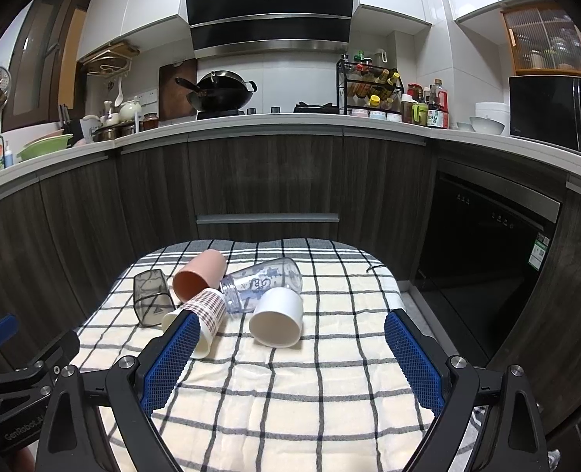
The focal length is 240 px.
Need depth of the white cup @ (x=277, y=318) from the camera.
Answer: 28.4 cm.
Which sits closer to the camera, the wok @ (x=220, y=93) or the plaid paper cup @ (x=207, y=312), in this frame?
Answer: The plaid paper cup.
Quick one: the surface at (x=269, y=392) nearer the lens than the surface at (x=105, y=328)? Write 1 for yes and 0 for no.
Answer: 1
